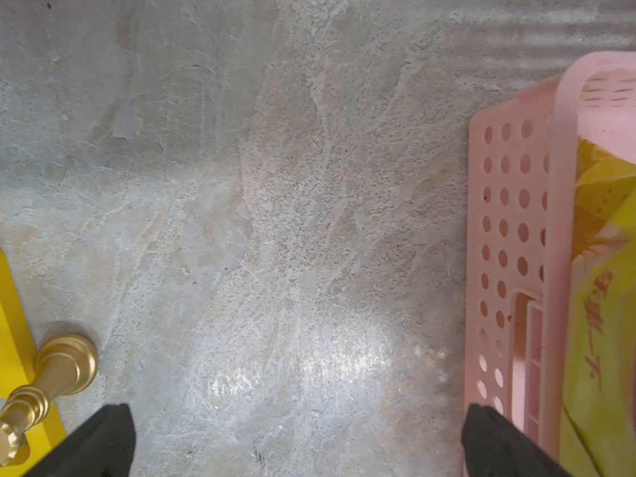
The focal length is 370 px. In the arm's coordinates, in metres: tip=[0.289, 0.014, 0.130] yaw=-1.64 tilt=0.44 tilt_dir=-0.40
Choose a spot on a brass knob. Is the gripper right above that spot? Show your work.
Brass knob: pixel (66, 358)
Spot straight below the gripper: (268, 285)
Offset right in the picture ≈ -0.104 m
Offset up in the picture ≈ -0.027 m
Picture right, in the arm's axes = (cos(yaw), sin(yaw)) = (cos(-1.64), sin(-1.64)) = (-0.069, -0.998)
Picture up, in the arm's axes = (-sin(yaw), cos(yaw)) = (0.998, -0.069)
Move = offset right × picture right + offset up × picture up = -0.104 × (-0.069, -0.998) + (-0.027) × (0.998, -0.069) = (-0.020, 0.106) m
Target = tip + move = (0.289, 0.014) + (-0.020, 0.106) = (0.269, 0.120) m
Distance to move = √((-0.020)² + 0.106²) = 0.108 m
Lined up (within 0.02 m)? 0.108 ≥ 0.02, so no
